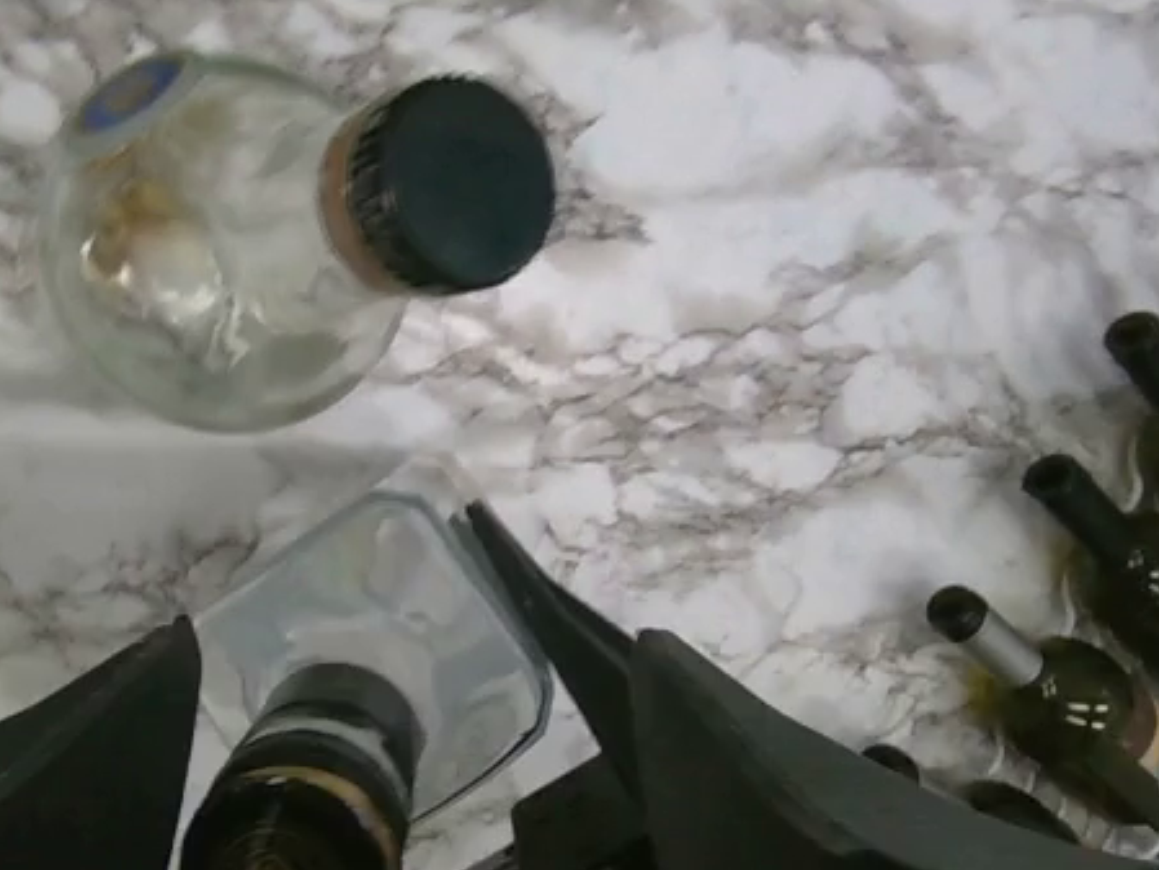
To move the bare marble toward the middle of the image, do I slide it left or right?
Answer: Left
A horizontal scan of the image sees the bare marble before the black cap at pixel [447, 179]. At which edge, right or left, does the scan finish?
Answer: Left
